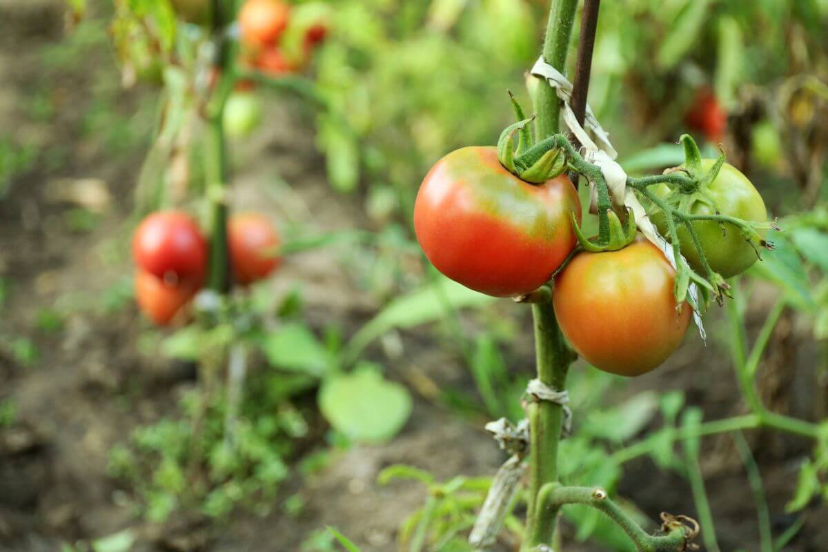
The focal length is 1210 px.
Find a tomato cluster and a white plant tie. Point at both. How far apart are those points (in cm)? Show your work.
Tomato cluster: pixel (546, 241), depth ≈ 52.6 cm
White plant tie: pixel (608, 170), depth ≈ 53.2 cm
Difference in the image plane ≈ 4.3 cm
Depth difference = 53.2 − 52.6 = 0.6 cm
Total distance = √(difference in the image plane² + depth difference²) = √(4.3² + 0.6²) = 4.3 cm
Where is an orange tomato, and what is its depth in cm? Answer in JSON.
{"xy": [620, 308], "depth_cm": 51.4}
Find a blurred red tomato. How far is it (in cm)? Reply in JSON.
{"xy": [170, 245], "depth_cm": 97.5}
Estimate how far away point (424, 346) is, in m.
1.28
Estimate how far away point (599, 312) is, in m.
0.52
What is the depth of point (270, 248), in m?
1.04
